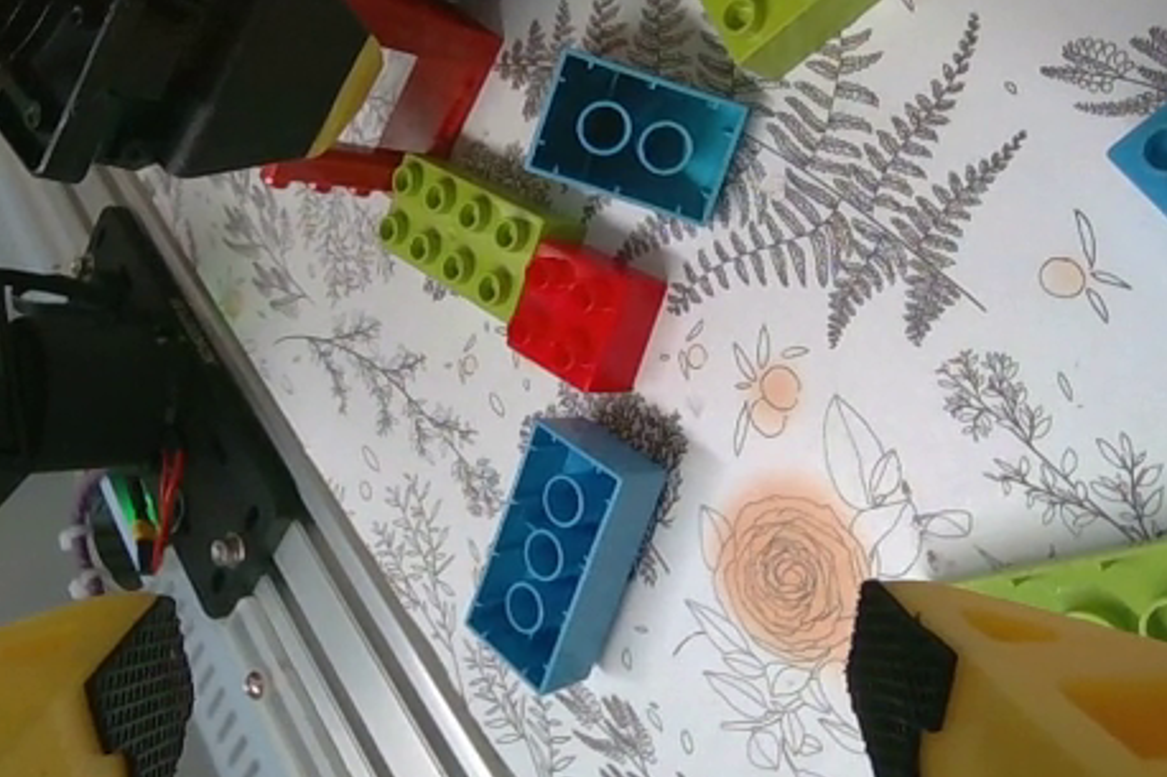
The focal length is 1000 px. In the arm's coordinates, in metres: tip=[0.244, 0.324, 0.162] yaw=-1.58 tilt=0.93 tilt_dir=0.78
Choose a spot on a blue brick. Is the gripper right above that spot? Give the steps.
Blue brick: at (564, 554)
Going straight down, the gripper lands at: (1019, 508)
Error right in the picture ≈ -0.103 m
Error up in the picture ≈ -0.014 m
Picture right, in the arm's axes = (cos(yaw), sin(yaw)) = (cos(-1.58), sin(-1.58)) = (-0.009, -1.000)
Picture up, in the arm's axes = (-sin(yaw), cos(yaw)) = (1.000, -0.009)
Move = error right × picture right + error up × picture up = -0.103 × (-0.009, -1.000) + (-0.014) × (1.000, -0.009) = (-0.013, 0.103) m
Target = tip + move = (0.244, 0.324) + (-0.013, 0.103) = (0.231, 0.427) m
Length of the move = √((-0.013)² + 0.103²) = 0.104 m
Lined up (within 0.02 m)? 0.104 ≥ 0.02, so no
